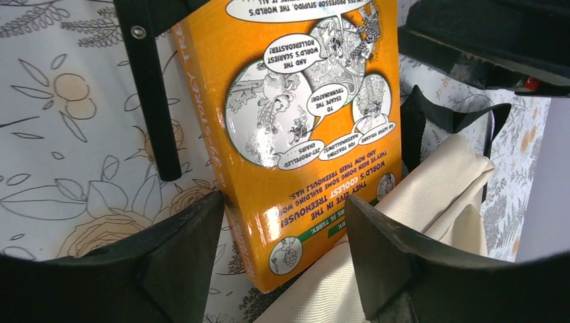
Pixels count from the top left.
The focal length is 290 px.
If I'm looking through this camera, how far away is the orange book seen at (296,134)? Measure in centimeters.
approximately 14.8 centimeters
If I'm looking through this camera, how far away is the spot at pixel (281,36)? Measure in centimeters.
approximately 13.1 centimeters
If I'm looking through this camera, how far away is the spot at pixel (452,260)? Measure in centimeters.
approximately 6.6 centimeters
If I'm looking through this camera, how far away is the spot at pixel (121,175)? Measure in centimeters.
approximately 12.3 centimeters
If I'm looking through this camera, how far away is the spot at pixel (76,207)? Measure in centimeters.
approximately 11.5 centimeters
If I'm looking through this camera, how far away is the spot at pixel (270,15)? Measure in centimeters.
approximately 12.6 centimeters
